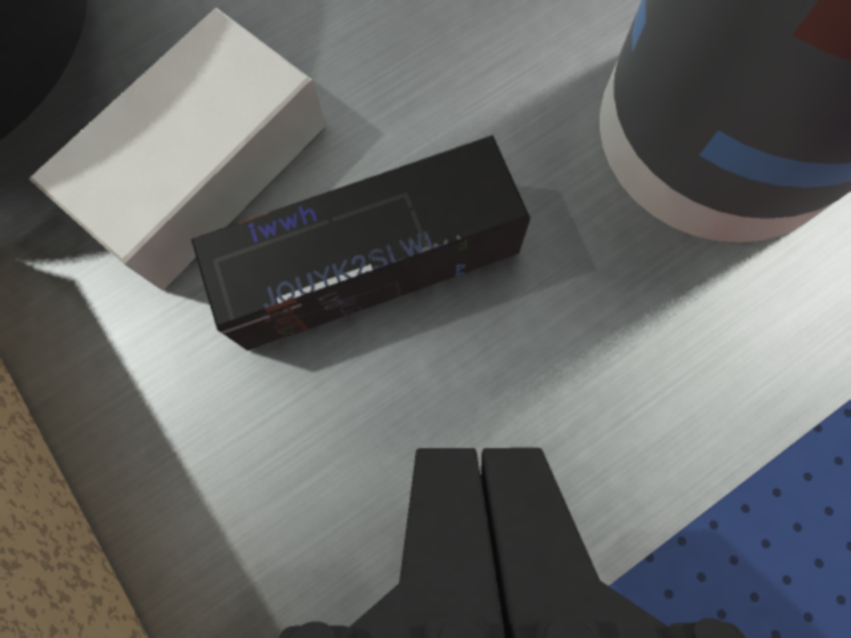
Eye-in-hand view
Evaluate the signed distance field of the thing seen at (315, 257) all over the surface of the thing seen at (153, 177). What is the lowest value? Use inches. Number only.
0.3

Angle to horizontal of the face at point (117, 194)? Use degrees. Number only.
0

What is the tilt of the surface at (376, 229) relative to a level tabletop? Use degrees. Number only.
0

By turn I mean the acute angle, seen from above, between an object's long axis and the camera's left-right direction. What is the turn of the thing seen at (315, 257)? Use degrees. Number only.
20

